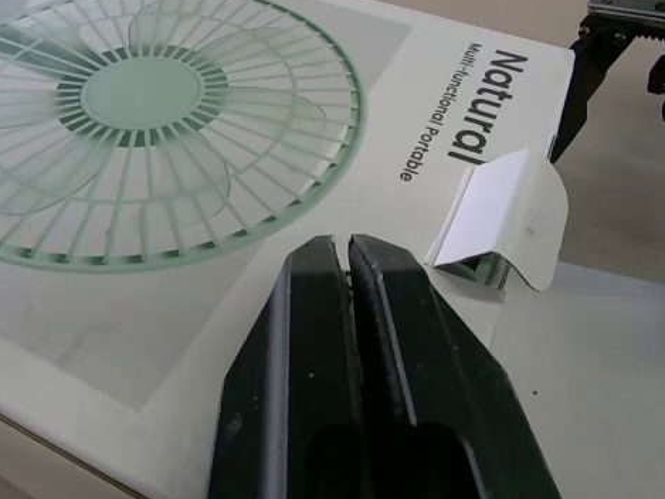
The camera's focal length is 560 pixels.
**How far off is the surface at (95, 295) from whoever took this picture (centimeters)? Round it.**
10 cm.

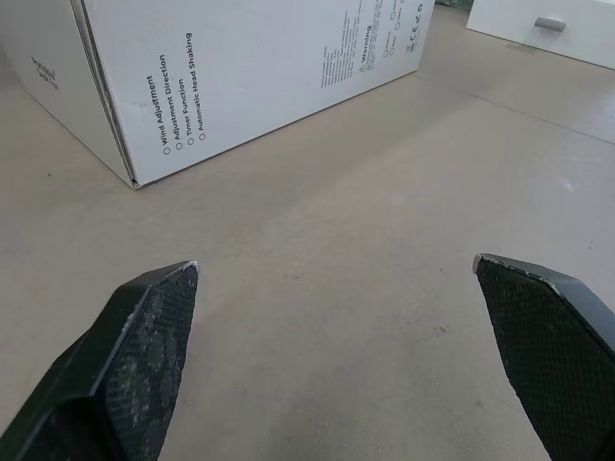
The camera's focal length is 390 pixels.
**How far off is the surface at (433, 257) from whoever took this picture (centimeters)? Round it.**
16 cm.

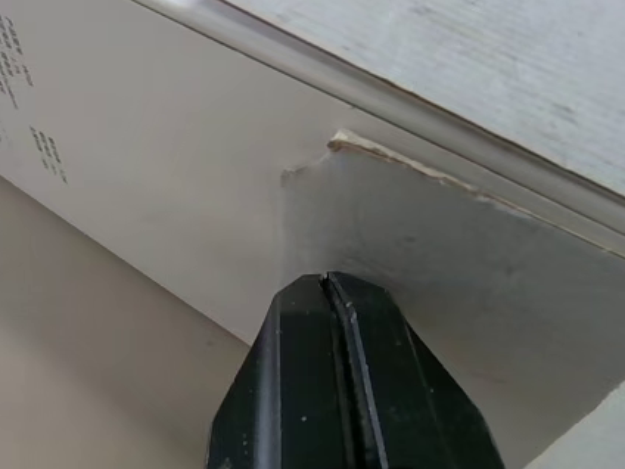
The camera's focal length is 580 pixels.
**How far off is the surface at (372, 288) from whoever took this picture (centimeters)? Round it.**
9 cm.

